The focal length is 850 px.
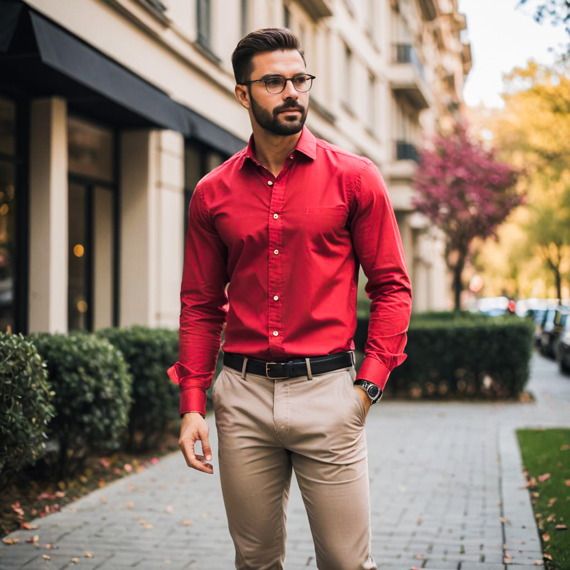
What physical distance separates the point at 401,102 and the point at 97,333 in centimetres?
2621

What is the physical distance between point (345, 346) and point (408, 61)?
29714mm

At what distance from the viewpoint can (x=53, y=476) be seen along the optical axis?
286 inches

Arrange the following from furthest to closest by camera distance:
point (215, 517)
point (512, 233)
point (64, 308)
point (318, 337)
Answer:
point (512, 233) > point (64, 308) > point (215, 517) > point (318, 337)

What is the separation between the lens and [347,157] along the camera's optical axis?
3.04 metres

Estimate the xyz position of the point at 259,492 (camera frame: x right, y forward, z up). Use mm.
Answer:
(-89, 2965, -725)

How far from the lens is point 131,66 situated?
416 inches

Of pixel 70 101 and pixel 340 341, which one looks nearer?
pixel 340 341

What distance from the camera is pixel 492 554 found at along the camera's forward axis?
5426mm

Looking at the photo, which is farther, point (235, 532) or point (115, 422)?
point (115, 422)

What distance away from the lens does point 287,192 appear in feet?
9.78

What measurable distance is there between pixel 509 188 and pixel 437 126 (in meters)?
18.4

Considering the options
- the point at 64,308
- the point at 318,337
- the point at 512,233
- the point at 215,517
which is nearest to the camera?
the point at 318,337

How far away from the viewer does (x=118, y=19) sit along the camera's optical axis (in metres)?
10.2

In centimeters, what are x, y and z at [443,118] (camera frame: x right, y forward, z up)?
(870, 4644, 910)

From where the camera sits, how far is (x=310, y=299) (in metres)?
2.91

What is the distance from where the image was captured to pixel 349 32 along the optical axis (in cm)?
2389

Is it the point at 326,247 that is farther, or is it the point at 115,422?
the point at 115,422

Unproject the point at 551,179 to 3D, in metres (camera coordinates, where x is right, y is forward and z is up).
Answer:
(9.80, 31.16, 3.87)

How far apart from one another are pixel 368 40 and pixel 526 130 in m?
8.53

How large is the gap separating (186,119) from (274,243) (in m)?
8.92

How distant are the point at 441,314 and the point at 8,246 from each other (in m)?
14.4

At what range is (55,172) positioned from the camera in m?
9.23
